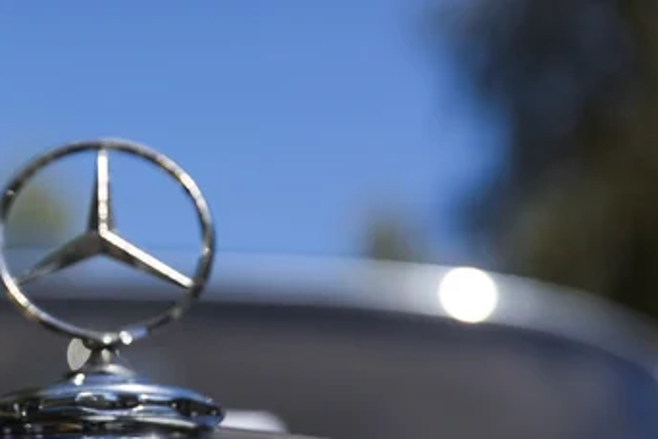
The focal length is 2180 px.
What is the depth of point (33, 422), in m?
0.755
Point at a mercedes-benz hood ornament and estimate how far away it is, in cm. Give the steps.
Location: (102, 370)
Edge pixels: (99, 139), (102, 432)
Size in pixels = sqrt((102 - 99)^2 + (432 - 139)^2) = 293 px
Actual size ≈ 10.2 cm
Depth = focal length * actual size / size in pixels = 2180 * 10.2 / 293 = 75.9 cm
